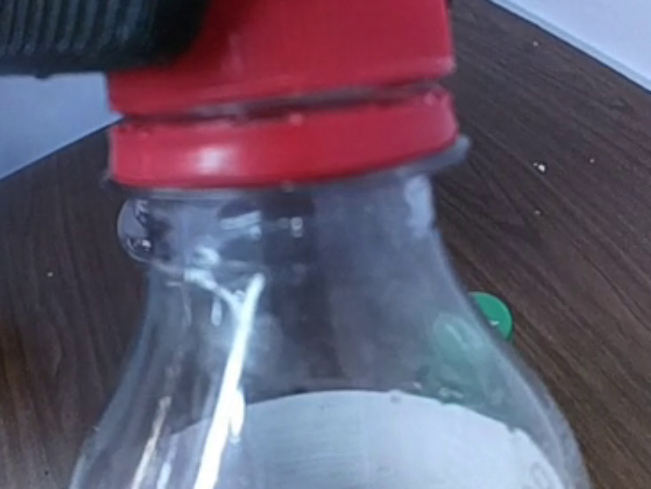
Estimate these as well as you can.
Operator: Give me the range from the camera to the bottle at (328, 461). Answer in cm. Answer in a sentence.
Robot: The camera is separated from the bottle at (328, 461) by 6 centimeters.
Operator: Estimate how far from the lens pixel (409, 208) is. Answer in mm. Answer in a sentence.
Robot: Pixel (409, 208) is at a depth of 61 millimeters.
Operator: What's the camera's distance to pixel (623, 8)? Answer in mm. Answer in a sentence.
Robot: The camera sees pixel (623, 8) at a depth of 549 millimeters.
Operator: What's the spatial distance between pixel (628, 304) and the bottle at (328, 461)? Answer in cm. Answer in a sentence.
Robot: The distance separating pixel (628, 304) and the bottle at (328, 461) is roughly 40 centimeters.
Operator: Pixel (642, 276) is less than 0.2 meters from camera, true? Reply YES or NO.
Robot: NO
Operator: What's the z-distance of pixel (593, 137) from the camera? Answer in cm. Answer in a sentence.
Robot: In camera coordinates, pixel (593, 137) has a depth of 51 centimeters.
